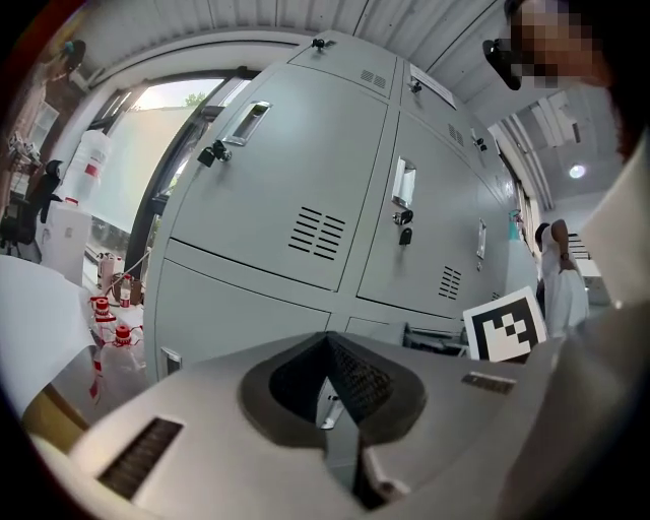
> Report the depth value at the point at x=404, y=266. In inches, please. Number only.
9.4
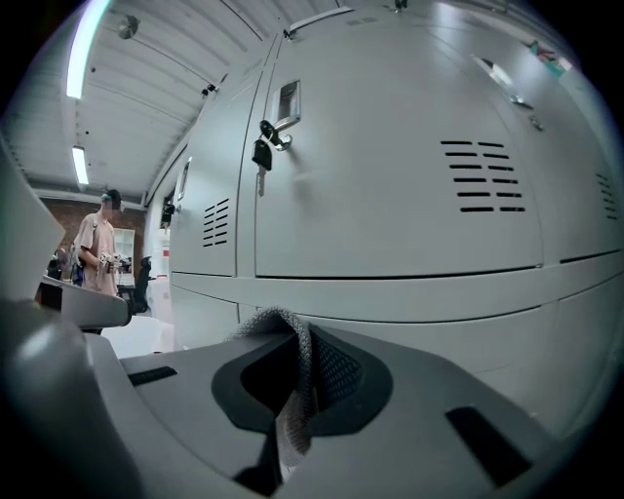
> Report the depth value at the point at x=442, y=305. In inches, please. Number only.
3.0
